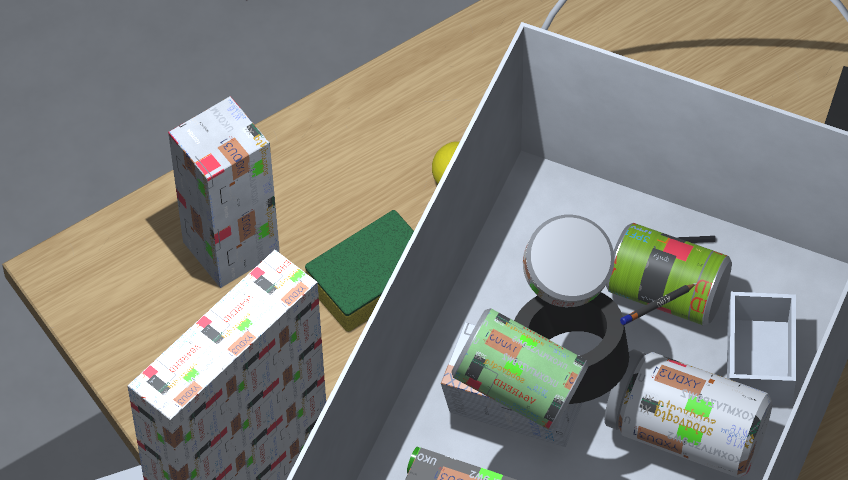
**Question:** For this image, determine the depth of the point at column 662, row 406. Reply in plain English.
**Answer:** It's 322 cm away.

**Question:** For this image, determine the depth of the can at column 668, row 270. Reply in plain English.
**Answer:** It's 331 cm away.

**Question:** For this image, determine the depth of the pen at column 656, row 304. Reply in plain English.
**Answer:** It's 320 cm away.

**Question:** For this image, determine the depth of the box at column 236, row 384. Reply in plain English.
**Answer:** It's 302 cm away.

